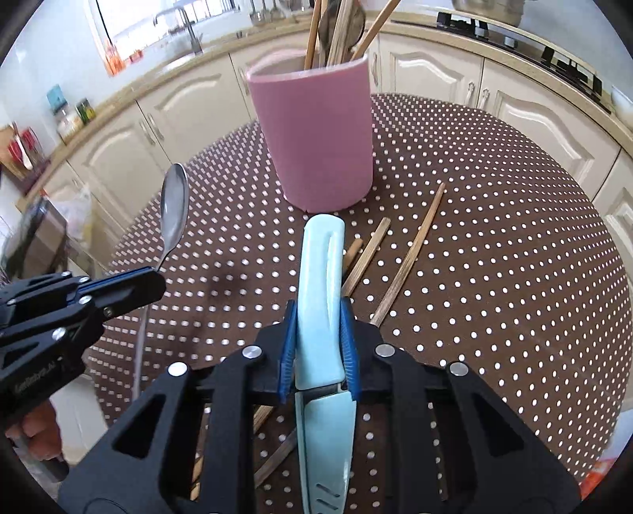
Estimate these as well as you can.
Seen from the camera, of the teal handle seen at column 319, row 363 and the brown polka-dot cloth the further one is the brown polka-dot cloth.
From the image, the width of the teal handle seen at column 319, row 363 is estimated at 2.0 cm.
